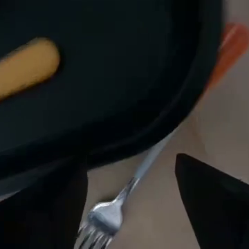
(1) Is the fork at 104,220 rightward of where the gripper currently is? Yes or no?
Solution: No.
